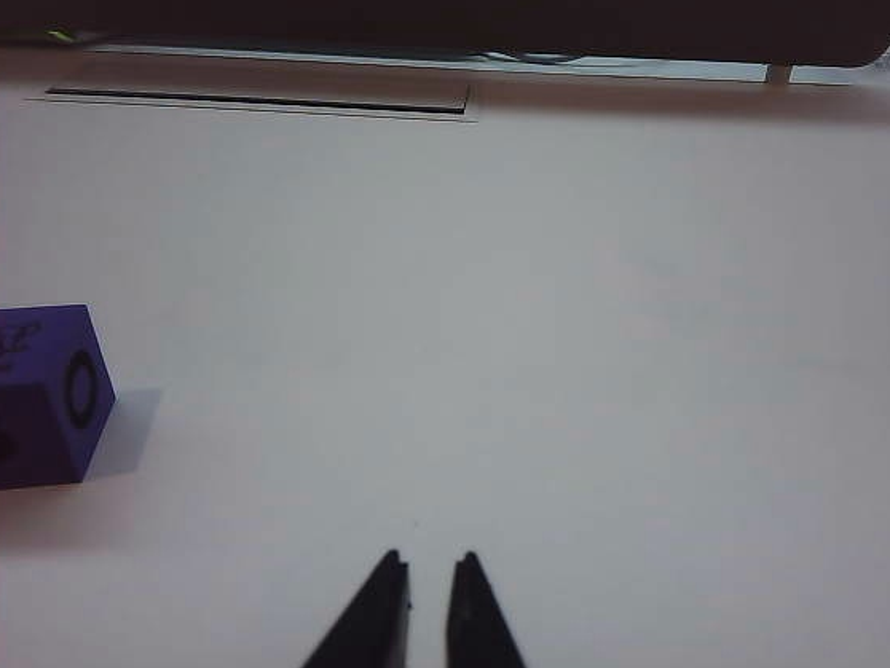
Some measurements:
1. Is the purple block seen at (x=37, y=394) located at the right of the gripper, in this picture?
No.
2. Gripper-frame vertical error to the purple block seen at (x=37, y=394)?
7.9 cm down.
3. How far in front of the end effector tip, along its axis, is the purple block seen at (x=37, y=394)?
13.3 cm.
